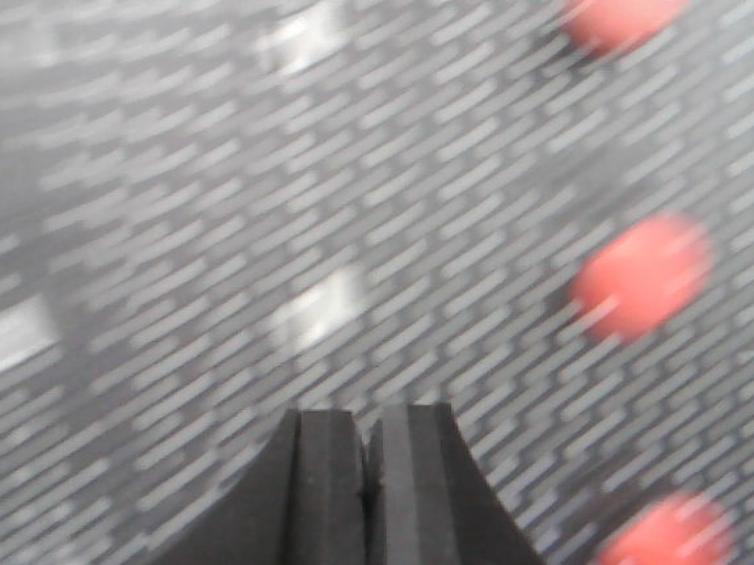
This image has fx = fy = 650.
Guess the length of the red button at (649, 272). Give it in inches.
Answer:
2.5 in
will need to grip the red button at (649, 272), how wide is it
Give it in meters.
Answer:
0.037 m
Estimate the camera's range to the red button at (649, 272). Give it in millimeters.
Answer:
266 mm
